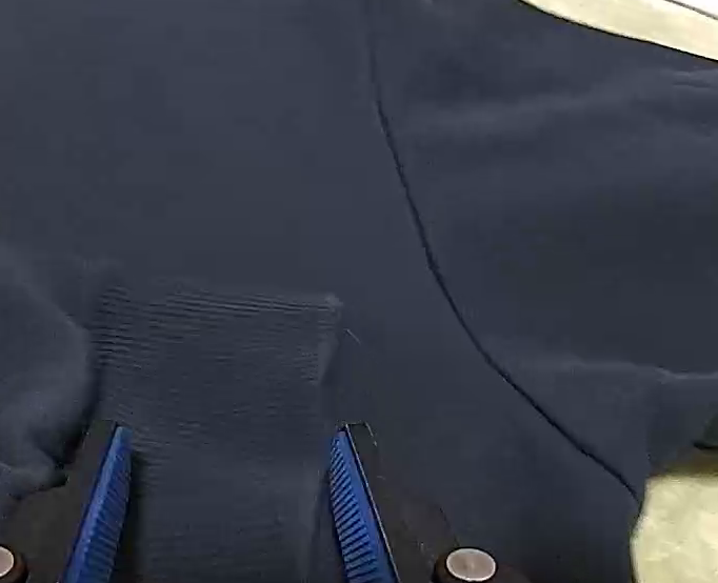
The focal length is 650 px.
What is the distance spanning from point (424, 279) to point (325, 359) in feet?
0.126

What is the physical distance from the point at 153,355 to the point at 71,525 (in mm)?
60

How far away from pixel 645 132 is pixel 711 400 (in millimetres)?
118

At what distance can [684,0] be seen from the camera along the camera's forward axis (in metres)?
0.340

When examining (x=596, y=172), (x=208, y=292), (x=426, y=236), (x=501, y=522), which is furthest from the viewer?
(x=596, y=172)

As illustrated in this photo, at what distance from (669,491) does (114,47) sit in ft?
0.780

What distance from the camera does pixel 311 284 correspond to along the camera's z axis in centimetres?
16.5

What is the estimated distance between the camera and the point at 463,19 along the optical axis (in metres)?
0.243

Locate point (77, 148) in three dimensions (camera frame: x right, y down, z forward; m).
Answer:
(-0.087, -0.045, 0.187)

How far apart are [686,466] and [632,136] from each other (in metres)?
0.118

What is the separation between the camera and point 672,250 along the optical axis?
0.614ft

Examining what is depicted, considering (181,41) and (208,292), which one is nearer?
(208,292)

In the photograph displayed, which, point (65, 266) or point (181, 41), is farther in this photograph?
point (181, 41)

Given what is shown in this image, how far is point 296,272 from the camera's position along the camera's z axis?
0.167 metres

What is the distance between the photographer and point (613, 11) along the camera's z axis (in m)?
0.314

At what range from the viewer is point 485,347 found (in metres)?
0.157

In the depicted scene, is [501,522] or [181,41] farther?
[181,41]

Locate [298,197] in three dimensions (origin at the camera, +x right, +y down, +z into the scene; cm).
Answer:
(-1.7, -2.7, 18.3)

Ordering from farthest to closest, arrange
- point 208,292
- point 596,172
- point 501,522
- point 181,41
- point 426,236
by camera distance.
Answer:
1. point 181,41
2. point 596,172
3. point 426,236
4. point 208,292
5. point 501,522

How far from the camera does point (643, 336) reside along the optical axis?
166 mm

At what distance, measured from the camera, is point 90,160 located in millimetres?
185

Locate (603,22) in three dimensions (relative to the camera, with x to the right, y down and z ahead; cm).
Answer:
(13.3, -13.6, 30.2)
